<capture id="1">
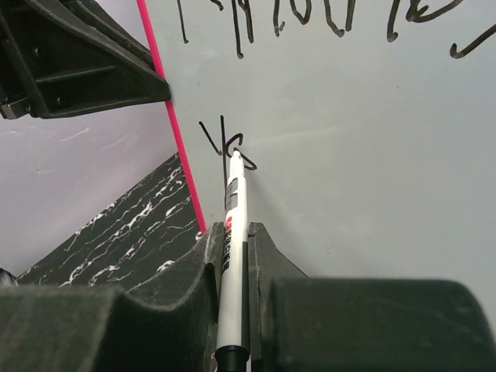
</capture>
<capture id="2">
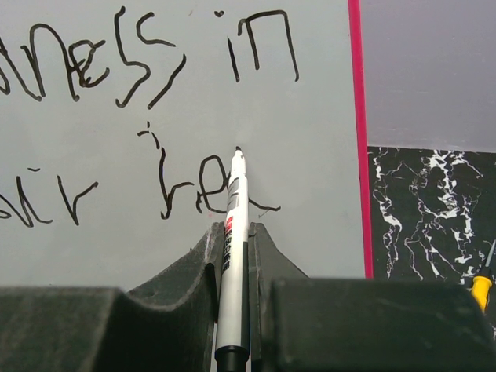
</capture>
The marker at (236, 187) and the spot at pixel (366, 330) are 14 cm apart.
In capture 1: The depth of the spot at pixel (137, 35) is 68 cm.
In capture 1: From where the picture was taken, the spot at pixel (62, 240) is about 72 cm away.
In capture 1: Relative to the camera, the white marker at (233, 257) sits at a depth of 12 cm.
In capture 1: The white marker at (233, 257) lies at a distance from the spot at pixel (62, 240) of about 72 cm.
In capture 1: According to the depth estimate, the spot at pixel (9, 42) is 20 cm from the camera.
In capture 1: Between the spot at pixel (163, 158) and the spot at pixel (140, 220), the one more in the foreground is the spot at pixel (140, 220).
